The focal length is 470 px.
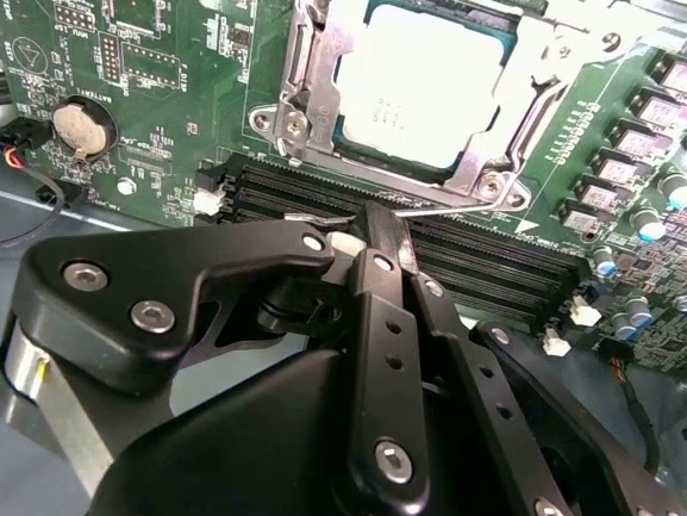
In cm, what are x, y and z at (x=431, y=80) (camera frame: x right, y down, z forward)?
(2.6, -5.3, 14.1)

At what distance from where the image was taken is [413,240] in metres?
0.19

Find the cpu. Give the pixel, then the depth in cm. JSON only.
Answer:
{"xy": [422, 85], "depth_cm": 14.2}

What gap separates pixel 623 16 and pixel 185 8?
0.419 ft

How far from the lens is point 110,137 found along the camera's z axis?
0.583 ft

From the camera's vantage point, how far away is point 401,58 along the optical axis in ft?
0.45

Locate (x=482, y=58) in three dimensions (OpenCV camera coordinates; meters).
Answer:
(0.040, -0.057, 0.135)

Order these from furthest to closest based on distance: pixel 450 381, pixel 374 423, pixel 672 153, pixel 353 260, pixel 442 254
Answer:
pixel 442 254 > pixel 672 153 > pixel 353 260 > pixel 450 381 > pixel 374 423

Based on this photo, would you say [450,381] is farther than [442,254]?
No

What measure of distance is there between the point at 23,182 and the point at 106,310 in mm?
176

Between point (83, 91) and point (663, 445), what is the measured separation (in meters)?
0.26

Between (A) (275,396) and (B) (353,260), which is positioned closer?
(A) (275,396)

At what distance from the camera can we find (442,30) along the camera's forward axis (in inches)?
5.17

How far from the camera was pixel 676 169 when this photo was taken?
0.504 feet

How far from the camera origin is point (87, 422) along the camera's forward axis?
0.216 feet

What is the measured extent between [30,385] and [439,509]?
0.220ft

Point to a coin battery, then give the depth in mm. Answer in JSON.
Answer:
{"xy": [81, 124], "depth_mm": 173}

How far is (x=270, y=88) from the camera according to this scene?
159mm

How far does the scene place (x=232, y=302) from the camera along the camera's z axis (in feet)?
0.33
